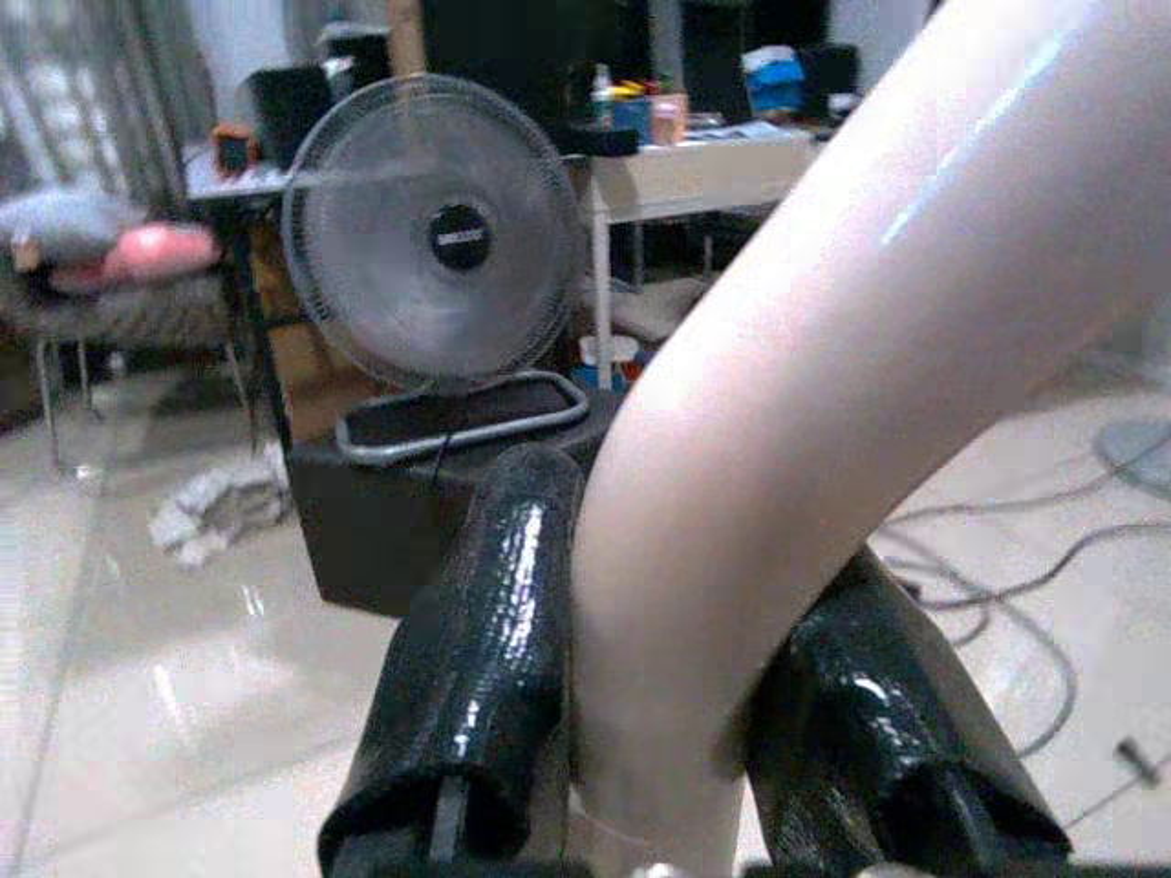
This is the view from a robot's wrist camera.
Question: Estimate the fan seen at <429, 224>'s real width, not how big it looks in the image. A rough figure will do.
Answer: 39 centimeters

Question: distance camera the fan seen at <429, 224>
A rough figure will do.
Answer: 98 centimeters

